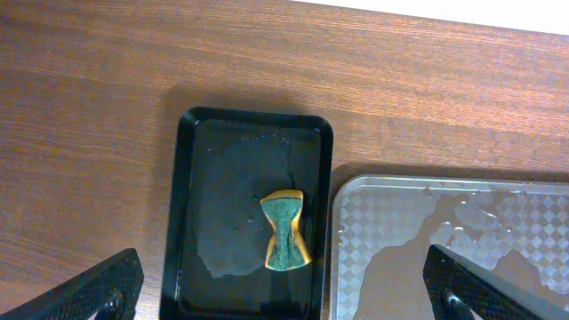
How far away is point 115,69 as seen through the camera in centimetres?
40.0

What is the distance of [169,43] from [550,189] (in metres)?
0.56

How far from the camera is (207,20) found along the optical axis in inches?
16.05

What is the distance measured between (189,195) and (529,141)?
1.551 feet

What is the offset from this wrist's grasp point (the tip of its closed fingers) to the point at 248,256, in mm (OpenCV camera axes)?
(-47, 92, 282)

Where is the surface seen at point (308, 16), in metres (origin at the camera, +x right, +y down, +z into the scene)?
(0.034, -0.206, 0.410)

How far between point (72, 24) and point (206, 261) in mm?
383

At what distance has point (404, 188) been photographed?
38.9 centimetres

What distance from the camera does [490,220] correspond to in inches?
15.22

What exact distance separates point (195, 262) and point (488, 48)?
1.655ft

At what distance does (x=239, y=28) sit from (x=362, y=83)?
190 mm

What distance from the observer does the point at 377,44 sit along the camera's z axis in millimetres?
407

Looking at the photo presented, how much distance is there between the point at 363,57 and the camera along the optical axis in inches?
15.95

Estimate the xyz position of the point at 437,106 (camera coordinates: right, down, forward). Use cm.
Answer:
(21.3, -7.6, 40.0)

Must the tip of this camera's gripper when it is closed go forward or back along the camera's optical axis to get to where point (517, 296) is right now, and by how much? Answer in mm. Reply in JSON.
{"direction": "back", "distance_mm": 29}

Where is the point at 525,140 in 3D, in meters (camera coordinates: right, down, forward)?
(0.335, -0.028, 0.398)

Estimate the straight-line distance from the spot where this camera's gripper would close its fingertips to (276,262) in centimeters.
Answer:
27.1

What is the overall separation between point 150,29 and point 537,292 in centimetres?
63.8

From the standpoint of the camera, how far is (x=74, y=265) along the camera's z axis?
0.38 m

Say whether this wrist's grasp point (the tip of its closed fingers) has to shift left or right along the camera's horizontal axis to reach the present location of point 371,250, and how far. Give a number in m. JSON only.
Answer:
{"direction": "right", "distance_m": 0.115}

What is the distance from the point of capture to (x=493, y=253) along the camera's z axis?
0.38 meters

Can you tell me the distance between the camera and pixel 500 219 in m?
0.39
